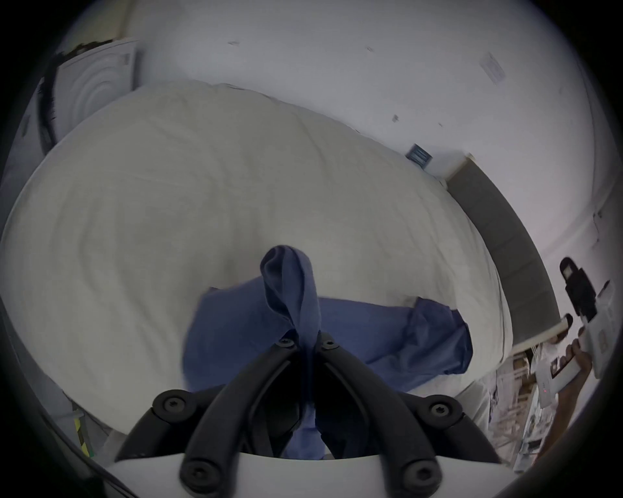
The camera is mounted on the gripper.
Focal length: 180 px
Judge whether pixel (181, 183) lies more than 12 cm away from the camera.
Yes
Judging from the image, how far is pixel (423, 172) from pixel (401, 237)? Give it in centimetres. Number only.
84.8
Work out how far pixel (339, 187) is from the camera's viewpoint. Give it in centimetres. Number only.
41.9
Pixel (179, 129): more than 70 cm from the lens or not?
No
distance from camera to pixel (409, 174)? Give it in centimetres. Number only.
75.8
